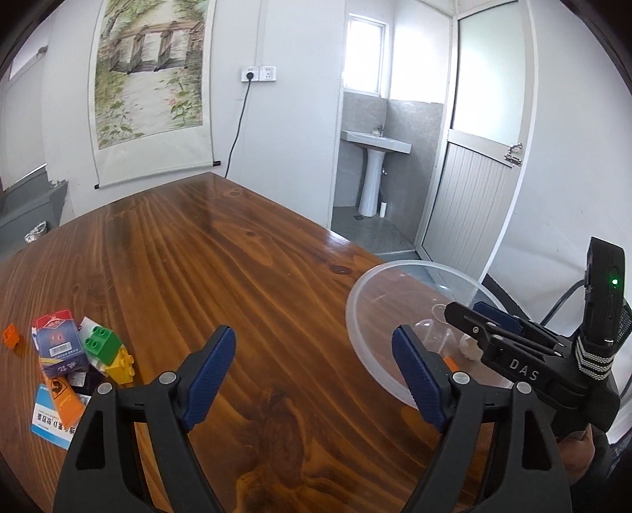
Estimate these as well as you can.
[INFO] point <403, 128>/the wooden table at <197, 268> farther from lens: point <403, 128>
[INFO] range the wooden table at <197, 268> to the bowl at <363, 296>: 24 centimetres
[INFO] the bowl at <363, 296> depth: 27 centimetres
